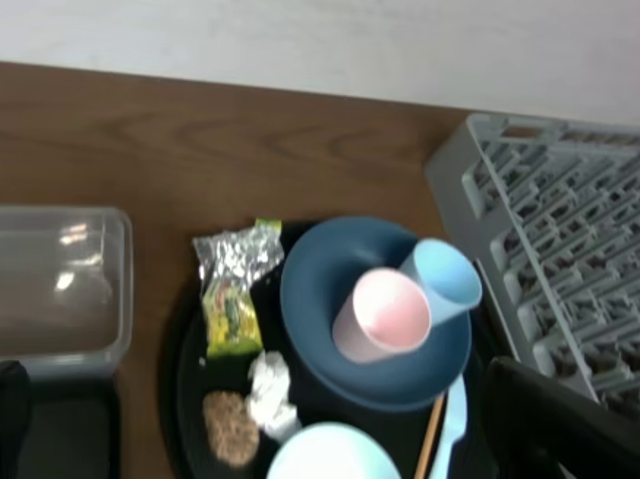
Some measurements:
To aim at the white tissue, where should the TCP go, across and up or down? Answer in millimeters. A rough figure will do. -> 13mm to the right and 255mm down
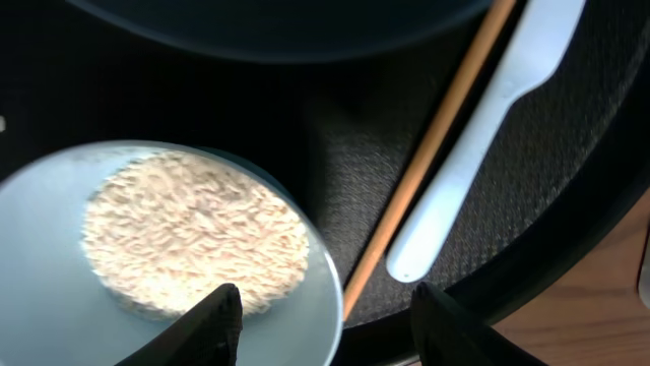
To aim at the light blue cup, where should the TCP go, across and up or down? Answer in millimeters. A rough figure will do. -> 102mm to the left and 35mm down
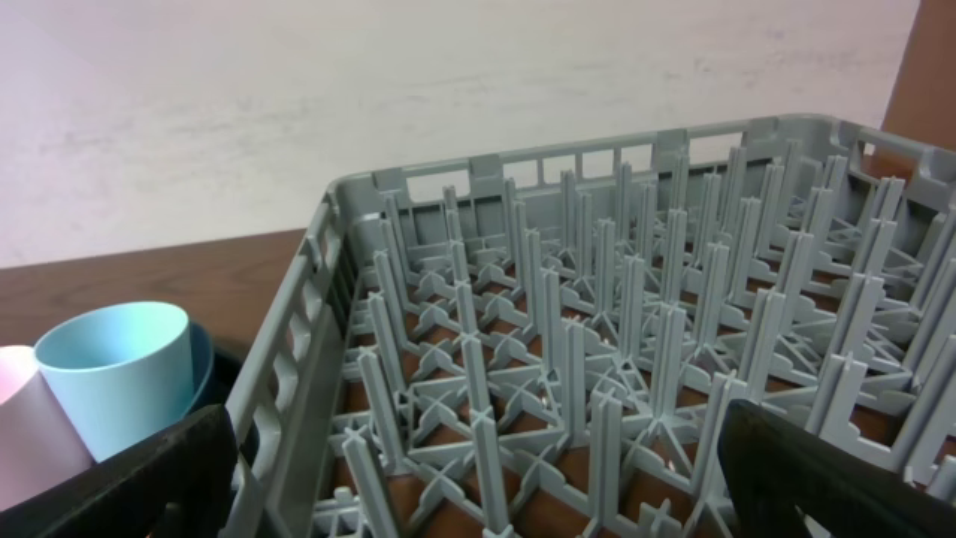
To aim at the pink cup located at (45,456), where should the TCP go, across and up or down? Answer in millimeters. A rough figure will do. -> 240mm to the left and 137mm down
